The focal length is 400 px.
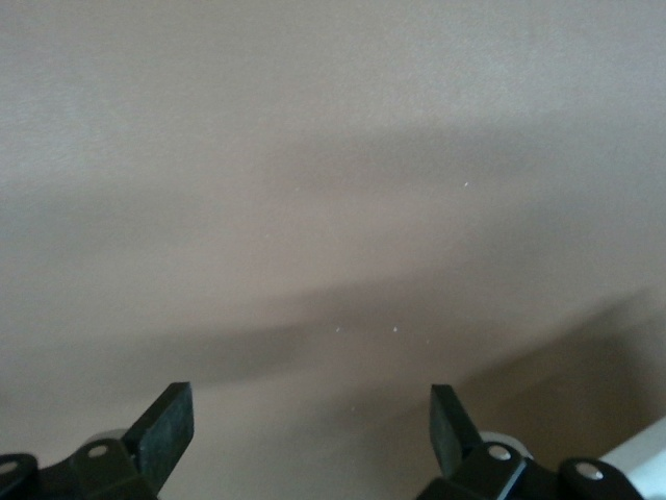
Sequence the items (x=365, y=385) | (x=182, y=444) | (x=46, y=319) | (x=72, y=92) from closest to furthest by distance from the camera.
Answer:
(x=182, y=444), (x=72, y=92), (x=46, y=319), (x=365, y=385)

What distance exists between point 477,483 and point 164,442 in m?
0.095

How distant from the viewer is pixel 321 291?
0.234m

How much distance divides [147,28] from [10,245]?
12.5 cm

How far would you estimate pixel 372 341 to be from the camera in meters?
0.249

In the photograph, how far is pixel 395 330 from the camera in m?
0.250

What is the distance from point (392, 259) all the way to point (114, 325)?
159 mm

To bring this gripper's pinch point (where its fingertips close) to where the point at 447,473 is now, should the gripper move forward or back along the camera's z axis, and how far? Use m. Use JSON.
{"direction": "back", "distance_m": 0.041}

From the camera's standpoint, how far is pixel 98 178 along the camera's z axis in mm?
198

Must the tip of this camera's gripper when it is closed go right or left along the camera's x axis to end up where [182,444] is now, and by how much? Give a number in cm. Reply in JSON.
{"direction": "left", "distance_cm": 4.5}

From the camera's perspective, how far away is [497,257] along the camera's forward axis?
24.9cm

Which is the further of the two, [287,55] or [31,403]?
[31,403]

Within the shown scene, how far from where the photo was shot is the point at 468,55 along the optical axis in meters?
0.213

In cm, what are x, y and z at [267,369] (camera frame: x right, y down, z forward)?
(-4.1, 6.9, 24.1)

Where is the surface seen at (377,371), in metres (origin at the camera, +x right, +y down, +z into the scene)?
(0.026, 0.074, 0.255)

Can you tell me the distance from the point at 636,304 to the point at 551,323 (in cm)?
6.6

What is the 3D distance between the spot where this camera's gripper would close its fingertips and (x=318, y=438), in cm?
11.2

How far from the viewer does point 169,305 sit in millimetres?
221

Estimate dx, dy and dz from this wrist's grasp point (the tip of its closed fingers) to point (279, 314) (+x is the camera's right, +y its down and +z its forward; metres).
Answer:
(-0.023, -0.028, 0.069)

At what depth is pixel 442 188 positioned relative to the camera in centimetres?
23.0

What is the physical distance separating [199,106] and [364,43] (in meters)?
0.089

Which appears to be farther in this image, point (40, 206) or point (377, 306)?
point (377, 306)

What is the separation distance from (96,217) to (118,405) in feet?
0.360

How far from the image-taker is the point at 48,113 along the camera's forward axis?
0.612 ft

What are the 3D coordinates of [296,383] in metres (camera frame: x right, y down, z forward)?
(-0.025, 0.079, 0.247)

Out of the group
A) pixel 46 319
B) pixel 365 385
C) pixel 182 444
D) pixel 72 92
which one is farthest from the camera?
pixel 365 385

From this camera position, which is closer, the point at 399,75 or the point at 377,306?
the point at 399,75
